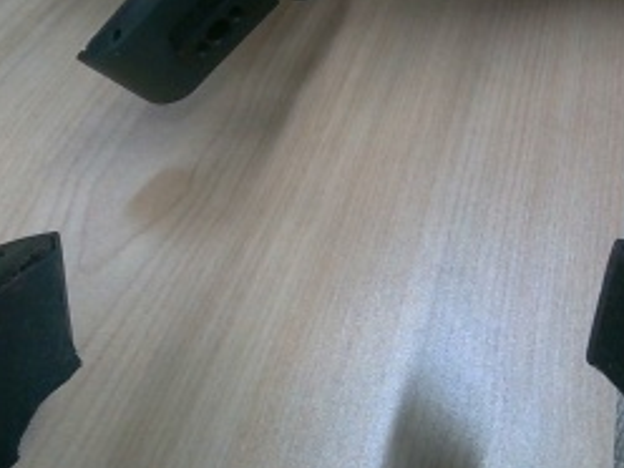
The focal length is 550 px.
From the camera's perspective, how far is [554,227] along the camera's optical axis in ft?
0.500

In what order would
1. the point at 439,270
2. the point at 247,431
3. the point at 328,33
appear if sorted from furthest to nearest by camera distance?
the point at 328,33 → the point at 439,270 → the point at 247,431

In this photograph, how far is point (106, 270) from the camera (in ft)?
0.416

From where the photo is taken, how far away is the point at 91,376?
0.114 meters

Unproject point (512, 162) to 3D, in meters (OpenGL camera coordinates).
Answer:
(0.058, 0.021, -0.162)

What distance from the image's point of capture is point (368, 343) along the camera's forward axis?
12.8 cm

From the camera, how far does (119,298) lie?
0.407 feet

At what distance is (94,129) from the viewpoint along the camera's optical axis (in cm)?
14.7

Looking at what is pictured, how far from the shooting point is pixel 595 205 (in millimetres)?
158

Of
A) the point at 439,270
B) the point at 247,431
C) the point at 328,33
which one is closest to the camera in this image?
the point at 247,431

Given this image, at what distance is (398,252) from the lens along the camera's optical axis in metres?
0.141

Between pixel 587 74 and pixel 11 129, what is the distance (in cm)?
18.0

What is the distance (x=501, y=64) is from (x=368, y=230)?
83mm

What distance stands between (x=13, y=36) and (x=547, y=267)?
166mm

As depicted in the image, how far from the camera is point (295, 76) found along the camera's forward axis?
16.7cm

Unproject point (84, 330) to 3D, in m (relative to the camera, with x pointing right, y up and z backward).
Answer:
(-0.051, -0.022, -0.119)

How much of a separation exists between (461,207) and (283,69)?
0.223 feet

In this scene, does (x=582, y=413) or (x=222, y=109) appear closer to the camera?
(x=582, y=413)

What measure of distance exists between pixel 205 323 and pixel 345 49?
0.101 metres

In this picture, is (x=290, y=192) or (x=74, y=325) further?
(x=290, y=192)

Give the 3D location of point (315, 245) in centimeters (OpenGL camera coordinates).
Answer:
(0.1, -0.3, -13.9)

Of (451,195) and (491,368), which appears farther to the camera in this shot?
(451,195)

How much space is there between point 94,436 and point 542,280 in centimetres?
11.3
